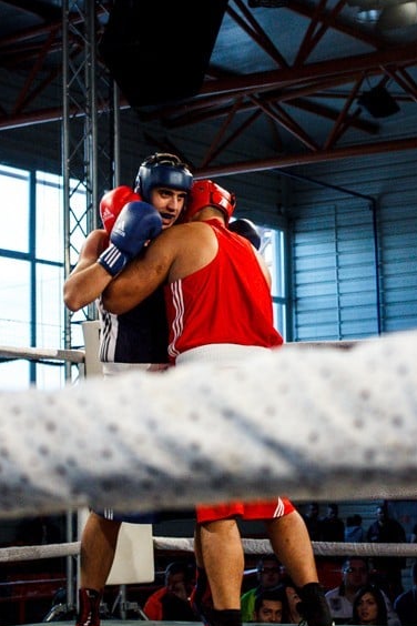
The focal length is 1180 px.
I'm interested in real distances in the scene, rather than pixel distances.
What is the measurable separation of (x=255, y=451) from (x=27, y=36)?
11.4 m

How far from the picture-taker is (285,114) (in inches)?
499

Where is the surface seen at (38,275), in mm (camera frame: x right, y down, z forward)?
(-1827, -399, 12646)

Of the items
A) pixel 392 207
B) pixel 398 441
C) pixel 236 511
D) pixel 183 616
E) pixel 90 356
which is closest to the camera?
pixel 398 441

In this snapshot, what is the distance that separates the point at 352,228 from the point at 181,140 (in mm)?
2894

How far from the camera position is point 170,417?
503 mm

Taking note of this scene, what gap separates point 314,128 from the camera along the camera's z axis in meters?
15.2

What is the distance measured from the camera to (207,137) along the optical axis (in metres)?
14.8

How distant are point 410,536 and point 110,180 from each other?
686 cm

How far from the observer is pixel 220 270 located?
9.80ft

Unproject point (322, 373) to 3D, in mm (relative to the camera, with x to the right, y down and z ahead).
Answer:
(46, 24, 478)

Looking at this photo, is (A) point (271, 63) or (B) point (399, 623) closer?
(B) point (399, 623)

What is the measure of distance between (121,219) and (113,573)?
1.40 metres

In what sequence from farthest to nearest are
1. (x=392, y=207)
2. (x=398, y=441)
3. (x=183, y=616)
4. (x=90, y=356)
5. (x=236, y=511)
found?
(x=392, y=207) > (x=183, y=616) > (x=90, y=356) > (x=236, y=511) > (x=398, y=441)

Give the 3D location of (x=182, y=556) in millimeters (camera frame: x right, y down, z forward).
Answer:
(-239, 2229, 10858)

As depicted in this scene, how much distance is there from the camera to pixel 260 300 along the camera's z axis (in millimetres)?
3045

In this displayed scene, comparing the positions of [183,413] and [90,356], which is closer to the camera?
[183,413]

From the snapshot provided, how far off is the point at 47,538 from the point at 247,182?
6669mm

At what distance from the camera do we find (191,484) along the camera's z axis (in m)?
0.50

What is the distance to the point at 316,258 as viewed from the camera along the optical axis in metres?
16.2

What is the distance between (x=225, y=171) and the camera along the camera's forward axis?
13.4 metres

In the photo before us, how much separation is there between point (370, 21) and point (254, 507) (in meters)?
6.90

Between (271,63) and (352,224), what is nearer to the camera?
(271,63)
